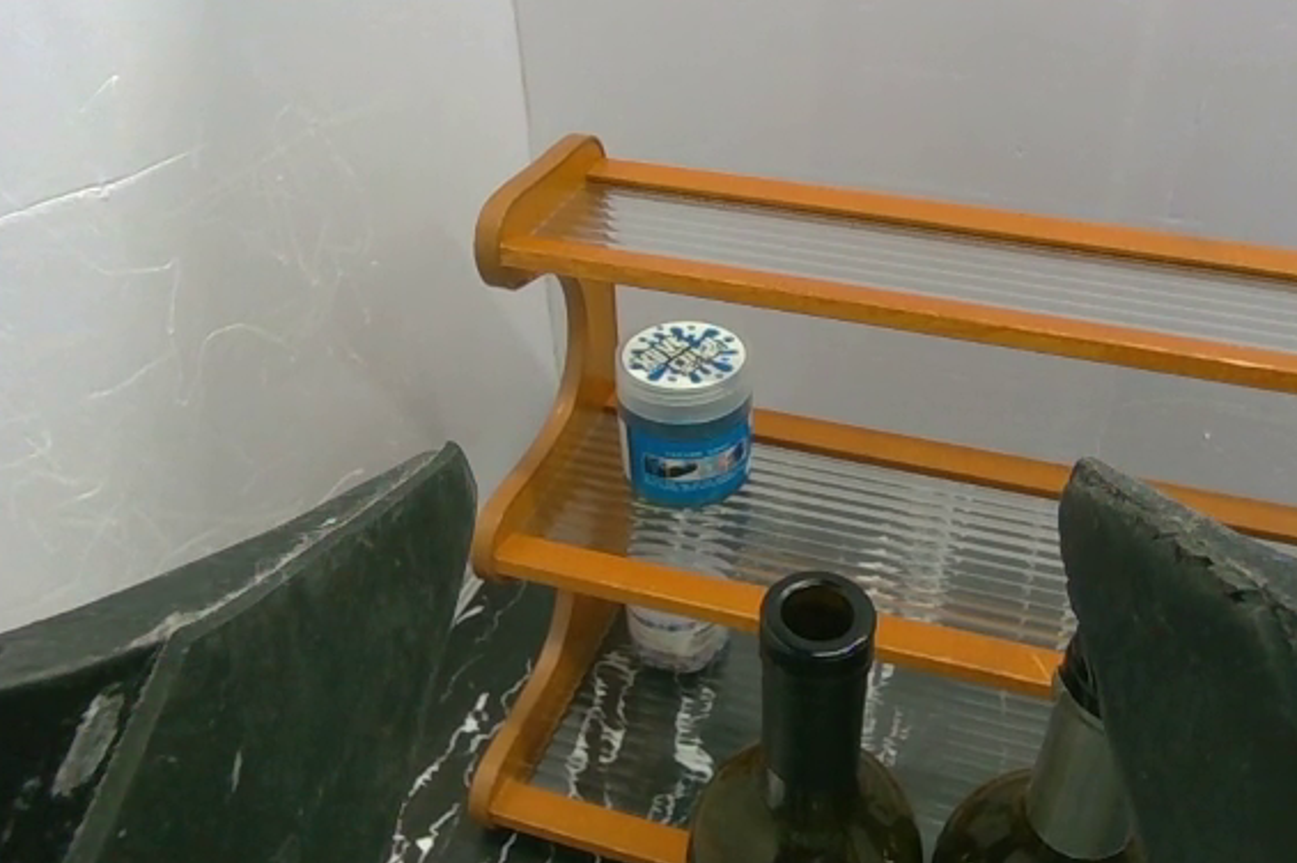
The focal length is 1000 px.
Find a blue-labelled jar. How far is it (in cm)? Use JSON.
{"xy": [680, 363], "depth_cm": 46.0}
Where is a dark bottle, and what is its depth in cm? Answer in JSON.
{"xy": [802, 820], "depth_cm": 27.6}
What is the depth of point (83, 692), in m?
0.07
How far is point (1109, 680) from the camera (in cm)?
12.7
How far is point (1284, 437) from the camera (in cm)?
62.8
